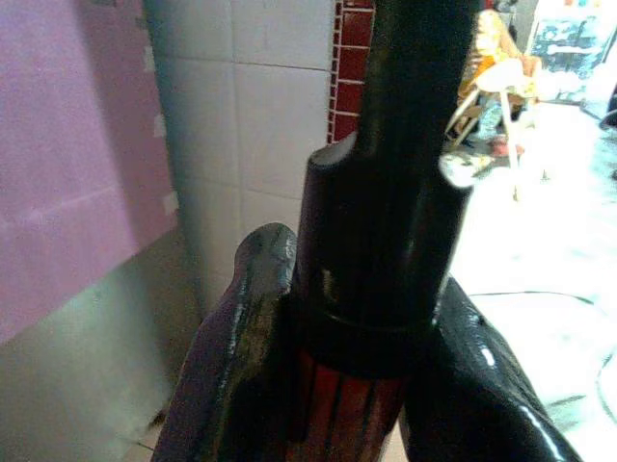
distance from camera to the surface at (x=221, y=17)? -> About 66.3 centimeters.
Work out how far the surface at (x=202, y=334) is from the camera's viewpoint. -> Looks like 6.2 centimeters.
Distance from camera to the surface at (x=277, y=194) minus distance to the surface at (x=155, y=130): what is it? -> Around 12.2 centimeters deeper.
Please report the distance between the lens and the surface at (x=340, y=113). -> The surface at (x=340, y=113) sits about 65.4 centimeters away.
